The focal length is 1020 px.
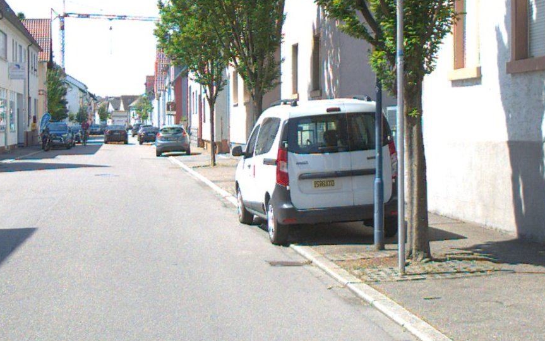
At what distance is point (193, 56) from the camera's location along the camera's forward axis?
3744 cm

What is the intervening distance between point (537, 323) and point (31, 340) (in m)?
3.71

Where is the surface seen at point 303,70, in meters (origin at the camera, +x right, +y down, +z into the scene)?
(0.83, -2.56, 27.48)

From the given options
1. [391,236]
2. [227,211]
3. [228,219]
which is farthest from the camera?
[227,211]

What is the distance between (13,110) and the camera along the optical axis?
60.5 m

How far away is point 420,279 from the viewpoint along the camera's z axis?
32.7 feet

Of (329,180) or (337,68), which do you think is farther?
(337,68)

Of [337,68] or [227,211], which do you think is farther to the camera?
[337,68]

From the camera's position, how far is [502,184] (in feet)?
45.4

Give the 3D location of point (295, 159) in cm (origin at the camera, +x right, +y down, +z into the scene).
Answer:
(29, -14, 1309)

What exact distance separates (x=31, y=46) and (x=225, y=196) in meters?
52.6

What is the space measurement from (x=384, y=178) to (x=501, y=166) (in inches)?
65.4

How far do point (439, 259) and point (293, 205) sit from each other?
108 inches

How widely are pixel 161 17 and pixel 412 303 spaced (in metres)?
28.3

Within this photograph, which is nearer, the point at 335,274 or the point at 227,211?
the point at 335,274

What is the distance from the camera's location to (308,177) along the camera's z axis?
13.1 metres

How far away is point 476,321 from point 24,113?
60.9 meters

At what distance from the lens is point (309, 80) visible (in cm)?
2666

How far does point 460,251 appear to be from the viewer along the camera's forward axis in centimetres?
1146

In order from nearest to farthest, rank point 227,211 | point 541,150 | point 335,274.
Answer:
point 335,274, point 541,150, point 227,211

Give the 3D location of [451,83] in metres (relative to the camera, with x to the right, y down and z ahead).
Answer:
(2.73, -1.28, 15.89)

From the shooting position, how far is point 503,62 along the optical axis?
45.2ft

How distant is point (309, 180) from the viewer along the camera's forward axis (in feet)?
43.1
